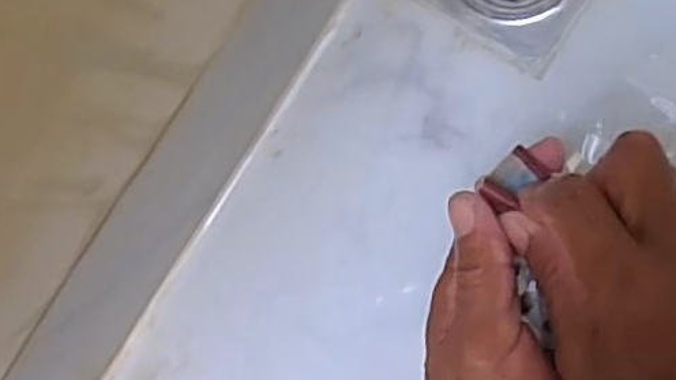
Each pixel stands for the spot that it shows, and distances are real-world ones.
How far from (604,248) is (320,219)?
0.216 m

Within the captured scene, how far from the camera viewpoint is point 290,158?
47.7cm

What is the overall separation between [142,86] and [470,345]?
0.168 metres

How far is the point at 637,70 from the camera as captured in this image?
1.389ft

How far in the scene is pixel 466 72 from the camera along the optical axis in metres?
0.452

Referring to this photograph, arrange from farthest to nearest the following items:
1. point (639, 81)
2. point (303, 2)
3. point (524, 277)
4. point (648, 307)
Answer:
1. point (303, 2)
2. point (639, 81)
3. point (524, 277)
4. point (648, 307)

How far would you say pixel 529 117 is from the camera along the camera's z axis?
0.441 metres

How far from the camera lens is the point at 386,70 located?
465mm

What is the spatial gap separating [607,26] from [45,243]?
0.958ft

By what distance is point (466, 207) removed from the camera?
330 millimetres

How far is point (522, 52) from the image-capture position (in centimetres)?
44.5

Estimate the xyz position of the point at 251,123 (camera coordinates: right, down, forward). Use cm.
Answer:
(-4.7, -3.8, 47.8)

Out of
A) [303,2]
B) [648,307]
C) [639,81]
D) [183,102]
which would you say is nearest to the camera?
[648,307]

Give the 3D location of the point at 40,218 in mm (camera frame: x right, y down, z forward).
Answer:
(-115, 11, 348)

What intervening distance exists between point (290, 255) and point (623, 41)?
21.6 cm

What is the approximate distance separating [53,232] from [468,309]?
6.86 inches

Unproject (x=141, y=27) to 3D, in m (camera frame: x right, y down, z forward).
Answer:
(-0.073, -0.061, 0.327)

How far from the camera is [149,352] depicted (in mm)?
490

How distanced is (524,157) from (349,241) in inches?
5.82

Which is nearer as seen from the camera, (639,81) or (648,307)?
(648,307)

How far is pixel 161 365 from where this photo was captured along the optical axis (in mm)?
487

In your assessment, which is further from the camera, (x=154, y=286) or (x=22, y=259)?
(x=154, y=286)

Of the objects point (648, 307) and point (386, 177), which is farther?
point (386, 177)
